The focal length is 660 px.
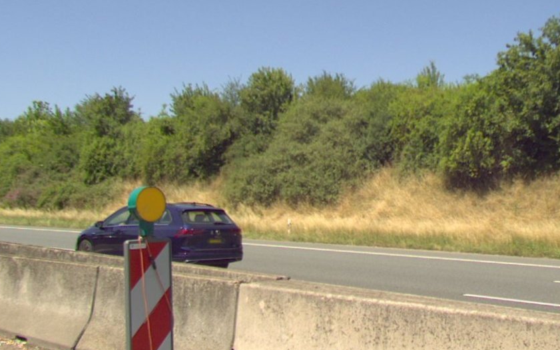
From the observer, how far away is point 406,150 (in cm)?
3383

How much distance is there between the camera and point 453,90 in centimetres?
3218

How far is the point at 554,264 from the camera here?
18515mm

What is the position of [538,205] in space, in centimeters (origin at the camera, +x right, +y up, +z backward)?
(1057, -121, -2609)

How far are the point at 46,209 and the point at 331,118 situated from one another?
90.7 ft

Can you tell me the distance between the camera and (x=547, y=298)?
1061 centimetres

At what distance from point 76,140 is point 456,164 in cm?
4338

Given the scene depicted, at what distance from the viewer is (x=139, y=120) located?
2366 inches

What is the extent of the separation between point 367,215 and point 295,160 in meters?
8.52

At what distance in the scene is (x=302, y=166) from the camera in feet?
123

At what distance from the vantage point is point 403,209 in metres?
30.7

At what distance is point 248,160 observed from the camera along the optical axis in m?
42.2

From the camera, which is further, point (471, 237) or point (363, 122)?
point (363, 122)

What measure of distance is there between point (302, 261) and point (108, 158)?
47.6 metres

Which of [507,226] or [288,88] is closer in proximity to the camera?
[507,226]

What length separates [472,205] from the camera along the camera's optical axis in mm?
28608

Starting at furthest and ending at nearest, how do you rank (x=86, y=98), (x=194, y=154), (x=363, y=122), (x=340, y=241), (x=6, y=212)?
(x=86, y=98) > (x=6, y=212) > (x=194, y=154) > (x=363, y=122) > (x=340, y=241)

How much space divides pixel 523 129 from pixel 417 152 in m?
6.52

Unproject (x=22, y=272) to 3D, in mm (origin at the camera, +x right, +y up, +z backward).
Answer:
(-2714, -1017, -7514)

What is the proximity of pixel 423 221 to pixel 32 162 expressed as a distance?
49.4 meters

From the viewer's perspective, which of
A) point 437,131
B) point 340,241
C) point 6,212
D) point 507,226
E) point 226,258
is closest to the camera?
point 340,241

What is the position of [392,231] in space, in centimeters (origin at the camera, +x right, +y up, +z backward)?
(454, -218, -2623)

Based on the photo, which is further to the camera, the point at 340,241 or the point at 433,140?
the point at 433,140
